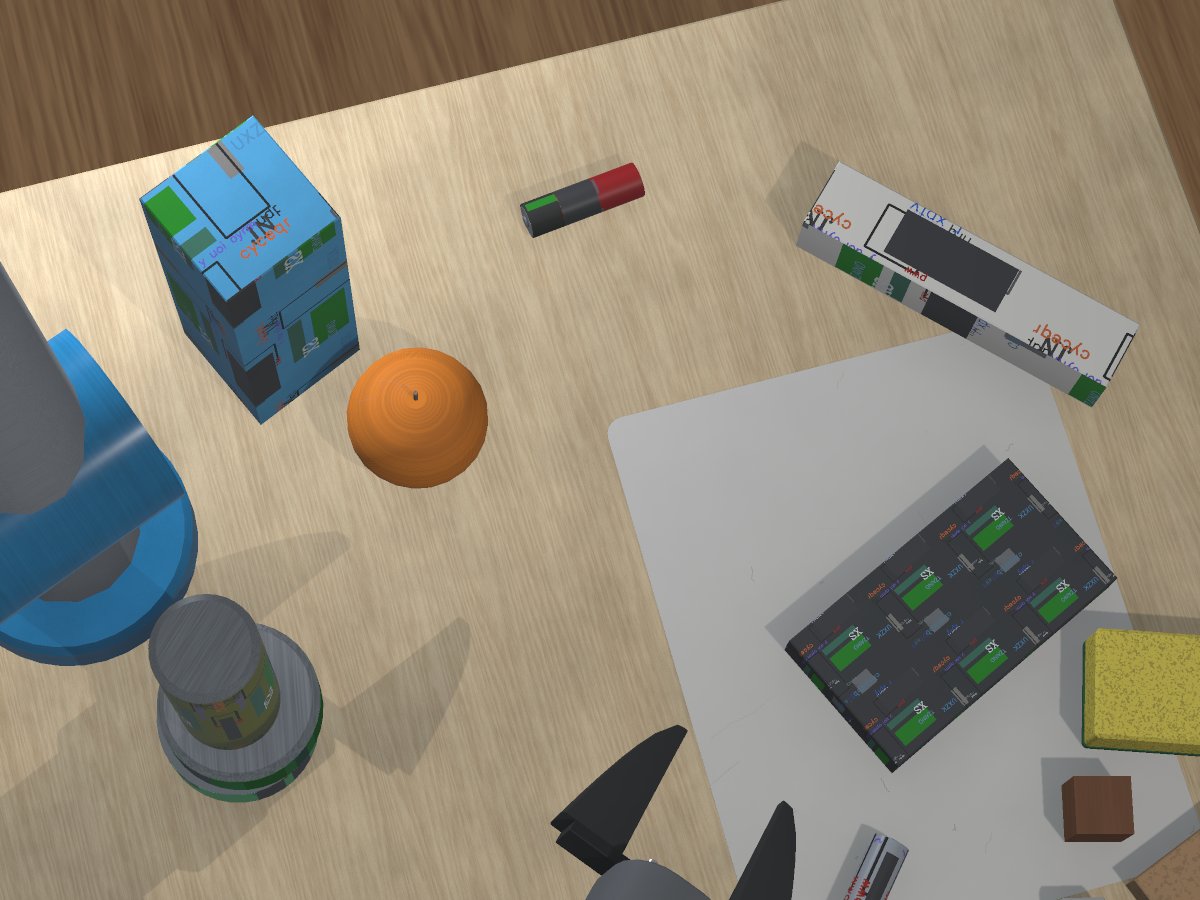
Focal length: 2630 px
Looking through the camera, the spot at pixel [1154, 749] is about 144 centimetres away.
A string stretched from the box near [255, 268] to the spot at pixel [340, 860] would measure 34 centimetres.
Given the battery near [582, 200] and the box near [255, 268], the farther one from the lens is the battery.
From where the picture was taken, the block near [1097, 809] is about 141 centimetres away.
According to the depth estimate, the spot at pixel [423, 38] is 232 centimetres from the camera.
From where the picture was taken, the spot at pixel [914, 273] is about 149 centimetres away.
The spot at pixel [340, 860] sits 142 centimetres from the camera.
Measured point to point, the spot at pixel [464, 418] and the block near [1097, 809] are 40 centimetres apart.
